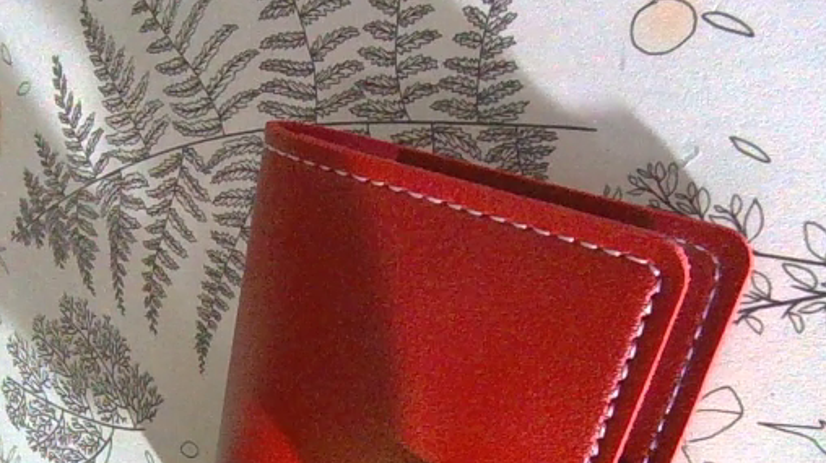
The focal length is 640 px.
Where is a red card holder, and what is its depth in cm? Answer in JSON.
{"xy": [488, 340], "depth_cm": 8.7}
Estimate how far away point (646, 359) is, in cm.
7.9
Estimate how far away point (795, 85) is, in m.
0.082
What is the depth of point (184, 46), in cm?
13.8
